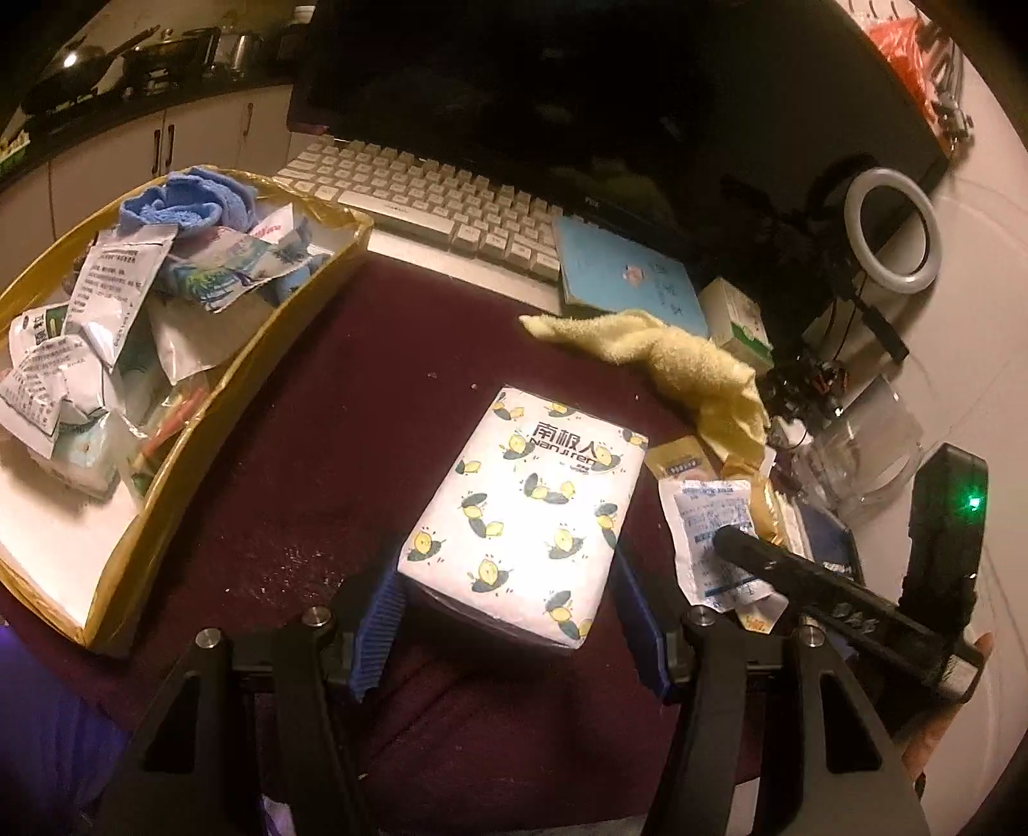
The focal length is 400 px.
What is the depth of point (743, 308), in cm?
37.2
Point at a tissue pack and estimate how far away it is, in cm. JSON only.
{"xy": [512, 544], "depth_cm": 10.7}
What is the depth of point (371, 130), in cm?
30.7
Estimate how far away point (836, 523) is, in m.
0.30
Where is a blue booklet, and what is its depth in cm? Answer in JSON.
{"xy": [608, 274], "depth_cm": 33.9}
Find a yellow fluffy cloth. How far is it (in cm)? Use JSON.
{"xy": [691, 370], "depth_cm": 27.7}
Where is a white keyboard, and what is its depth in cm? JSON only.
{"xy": [455, 210], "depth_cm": 31.7}
